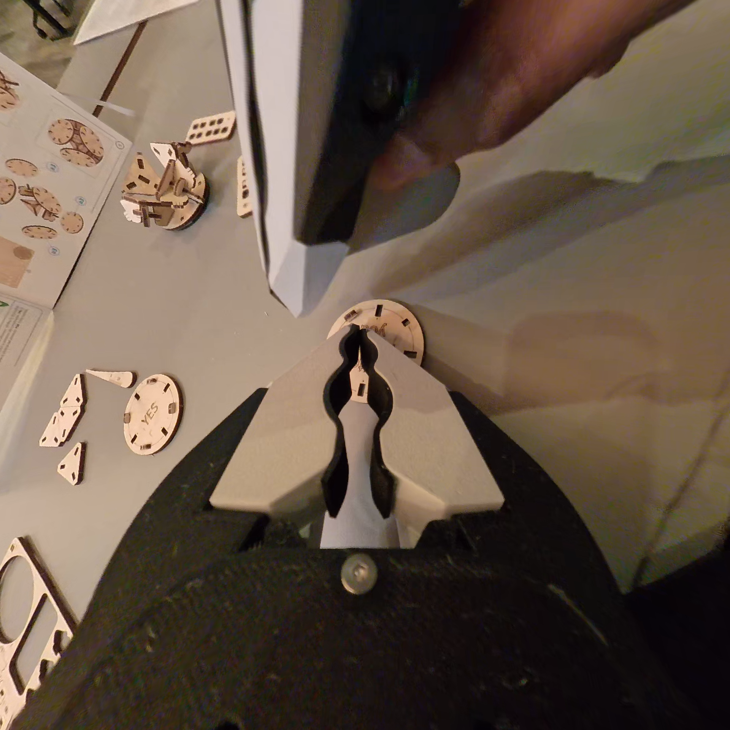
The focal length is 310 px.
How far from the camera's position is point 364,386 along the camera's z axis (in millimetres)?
150

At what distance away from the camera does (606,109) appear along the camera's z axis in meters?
0.14

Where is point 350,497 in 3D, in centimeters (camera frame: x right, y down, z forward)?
(-0.7, 6.2, 14.3)

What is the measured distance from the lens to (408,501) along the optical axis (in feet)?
0.23

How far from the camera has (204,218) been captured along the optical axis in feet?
0.76

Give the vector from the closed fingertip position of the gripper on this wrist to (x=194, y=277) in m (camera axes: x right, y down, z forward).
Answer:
(-0.124, -0.049, 0.069)

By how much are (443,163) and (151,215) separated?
236 mm

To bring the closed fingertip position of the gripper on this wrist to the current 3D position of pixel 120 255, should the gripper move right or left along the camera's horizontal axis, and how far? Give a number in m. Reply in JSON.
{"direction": "left", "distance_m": 0.213}

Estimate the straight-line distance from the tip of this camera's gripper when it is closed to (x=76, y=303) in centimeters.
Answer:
29.2

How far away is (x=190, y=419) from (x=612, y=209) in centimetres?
24.3

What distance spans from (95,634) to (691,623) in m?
0.15

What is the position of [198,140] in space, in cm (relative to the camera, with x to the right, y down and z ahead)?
(-13.8, -18.5, 25.3)

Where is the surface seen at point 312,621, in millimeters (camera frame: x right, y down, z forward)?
(-8, 38, 45)

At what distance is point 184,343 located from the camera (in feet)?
0.69

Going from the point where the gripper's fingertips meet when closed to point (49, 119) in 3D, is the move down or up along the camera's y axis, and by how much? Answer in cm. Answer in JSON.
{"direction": "up", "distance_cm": 19.9}

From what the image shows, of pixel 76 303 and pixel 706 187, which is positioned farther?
pixel 76 303

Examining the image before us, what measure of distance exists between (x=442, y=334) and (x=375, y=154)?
3.94 inches

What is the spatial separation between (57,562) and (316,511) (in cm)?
26.4

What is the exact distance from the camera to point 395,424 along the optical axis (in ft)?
0.28

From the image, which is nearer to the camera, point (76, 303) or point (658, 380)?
point (658, 380)

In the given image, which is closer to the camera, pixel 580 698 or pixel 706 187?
pixel 580 698

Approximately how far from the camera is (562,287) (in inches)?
5.03

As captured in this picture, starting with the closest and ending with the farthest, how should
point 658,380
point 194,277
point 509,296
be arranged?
point 658,380 → point 509,296 → point 194,277

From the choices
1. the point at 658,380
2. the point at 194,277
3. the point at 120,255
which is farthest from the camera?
the point at 120,255

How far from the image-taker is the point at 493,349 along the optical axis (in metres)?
0.13

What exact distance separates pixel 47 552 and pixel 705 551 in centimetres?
35.9

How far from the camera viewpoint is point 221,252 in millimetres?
216
